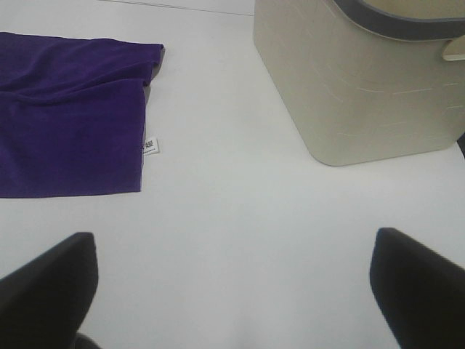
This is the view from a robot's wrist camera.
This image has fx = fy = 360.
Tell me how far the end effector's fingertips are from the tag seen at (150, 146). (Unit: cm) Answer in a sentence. The tag seen at (150, 146) lies roughly 35.2 centimetres from the fingertips.
